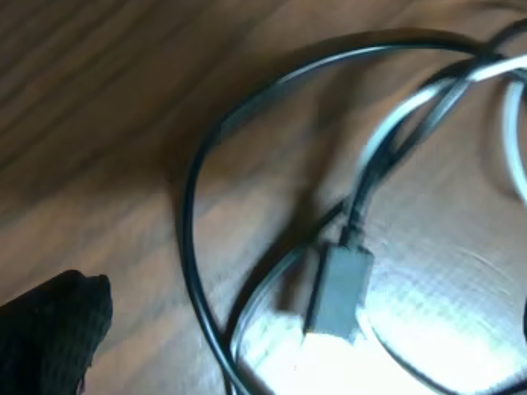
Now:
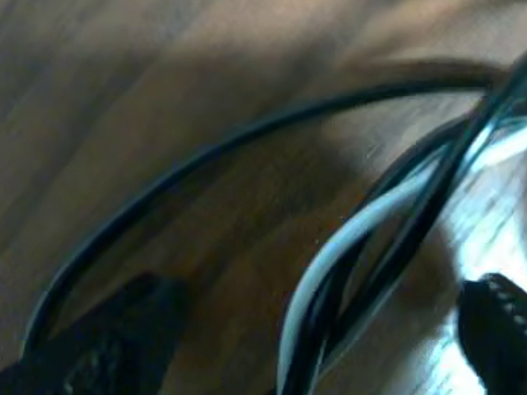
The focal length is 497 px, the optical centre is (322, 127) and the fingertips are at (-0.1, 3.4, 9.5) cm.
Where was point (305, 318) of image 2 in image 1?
[378, 148]
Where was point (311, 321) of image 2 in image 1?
[379, 151]
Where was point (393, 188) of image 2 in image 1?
[420, 94]
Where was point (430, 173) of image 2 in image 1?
[444, 85]
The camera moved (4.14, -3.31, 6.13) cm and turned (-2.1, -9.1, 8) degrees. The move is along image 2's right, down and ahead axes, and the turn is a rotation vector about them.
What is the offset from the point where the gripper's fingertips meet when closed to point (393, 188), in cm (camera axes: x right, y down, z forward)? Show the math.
Match in image 1: (420, 94)
Lens distortion: small
Without the rotation = (420, 94) rotated by (2.1, 9.1, -8) degrees = (498, 54)
Disparity in y = 54 - 188 = -134 px
Pixels from centre = 54 - 127 = -73 px
Depth = (focal length * move down - pixels from centre * move ahead) / disparity = (497 * (-3.31) - (-73) * 6.13) / (-134) = (-1645.07 - (-447.49)) / (-134) = -1197.58 / (-134) = 8.9 cm
Right of the camera = (x - centre x) * depth / focal length = (393 - 322) * 8.9 / 497 = 1.3 cm
Down from the camera = (y - centre y) * depth / focal length = (188 - 127) * 8.9 / 497 = 1.1 cm
From the fingertips = (right, down, depth) - fingertips = (1.3, 1.1, 8.9) - (-0.1, 3.4, 9.5) = (1.4, -2.3, -0.6) cm
Is that point where the fingertips would close? no
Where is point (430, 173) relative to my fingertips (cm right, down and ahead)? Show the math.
Match in image 1: (444, 85)
Lens distortion: small
Without the rotation = (444, 85) rotated by (2.1, 9.1, -8) degrees = (523, 41)
Disparity in y = 41 - 173 = -132 px
Pixels from centre = 41 - 127 = -86 px
Depth = (focal length * move down - pixels from centre * move ahead) / disparity = (497 * (-3.31) - (-86) * 6.13) / (-132) = (-1645.07 - (-527.18)) / (-132) = -1117.89 / (-132) = 8.5 cm
Right of the camera = (x - centre x) * depth / focal length = (430 - 322) * 8.5 / 497 = 1.8 cm
Down from the camera = (y - centre y) * depth / focal length = (173 - 127) * 8.5 / 497 = 0.8 cm
From the fingertips = (right, down, depth) - fingertips = (1.8, 0.8, 8.5) - (-0.1, 3.4, 9.5) = (1.9, -2.6, -1.0) cm
Is that point where the fingertips would close? no
